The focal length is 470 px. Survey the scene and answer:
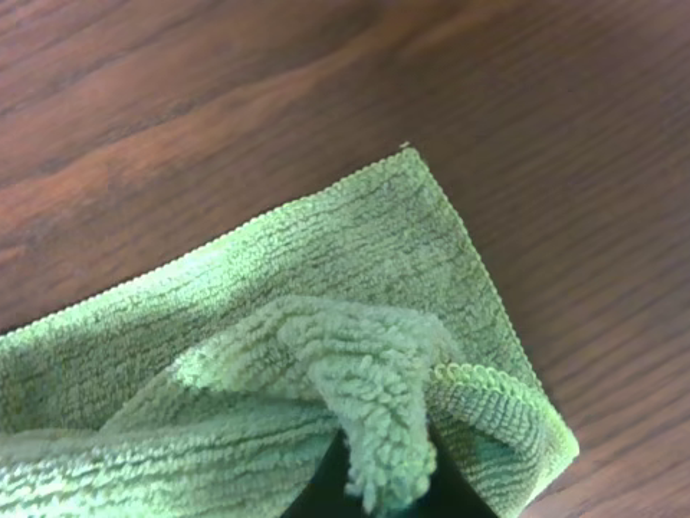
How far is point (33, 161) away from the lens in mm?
162

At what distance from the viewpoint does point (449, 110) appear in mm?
148

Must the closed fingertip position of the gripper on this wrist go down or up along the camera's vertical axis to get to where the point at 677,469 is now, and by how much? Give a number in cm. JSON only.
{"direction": "down", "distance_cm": 2.6}

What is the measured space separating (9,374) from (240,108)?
0.11 m

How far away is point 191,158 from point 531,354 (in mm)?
123

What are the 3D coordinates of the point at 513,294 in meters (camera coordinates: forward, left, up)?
(0.138, -0.051, -0.011)

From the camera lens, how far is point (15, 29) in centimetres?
17.0

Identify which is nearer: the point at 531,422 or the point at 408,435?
the point at 408,435

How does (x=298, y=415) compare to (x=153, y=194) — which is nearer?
(x=298, y=415)

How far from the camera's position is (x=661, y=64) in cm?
14.1

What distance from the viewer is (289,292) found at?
0.14 meters

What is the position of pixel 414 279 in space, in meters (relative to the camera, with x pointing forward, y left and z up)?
(0.140, -0.021, -0.006)

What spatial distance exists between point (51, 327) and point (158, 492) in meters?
0.06

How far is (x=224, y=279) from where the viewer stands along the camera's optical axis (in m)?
0.15

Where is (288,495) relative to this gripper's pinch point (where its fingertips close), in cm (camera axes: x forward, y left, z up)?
(3.2, 2.2, -2.9)

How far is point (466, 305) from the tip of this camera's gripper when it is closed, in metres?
0.06

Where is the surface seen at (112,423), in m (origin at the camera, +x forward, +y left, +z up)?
(0.141, 0.068, -0.048)

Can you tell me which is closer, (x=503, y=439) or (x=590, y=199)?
(x=503, y=439)

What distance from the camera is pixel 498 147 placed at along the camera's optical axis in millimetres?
144

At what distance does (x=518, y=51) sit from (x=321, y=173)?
7.6 centimetres

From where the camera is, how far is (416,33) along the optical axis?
152mm

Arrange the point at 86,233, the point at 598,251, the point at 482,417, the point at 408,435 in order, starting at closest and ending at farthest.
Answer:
the point at 408,435
the point at 482,417
the point at 598,251
the point at 86,233

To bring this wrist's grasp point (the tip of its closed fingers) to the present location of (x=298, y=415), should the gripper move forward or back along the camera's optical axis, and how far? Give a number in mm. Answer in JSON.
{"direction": "forward", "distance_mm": 33}

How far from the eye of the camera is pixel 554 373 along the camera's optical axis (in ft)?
0.44

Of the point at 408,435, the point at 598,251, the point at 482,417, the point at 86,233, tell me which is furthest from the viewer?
the point at 86,233

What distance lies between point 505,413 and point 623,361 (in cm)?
4.5

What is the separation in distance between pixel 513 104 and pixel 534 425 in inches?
3.81
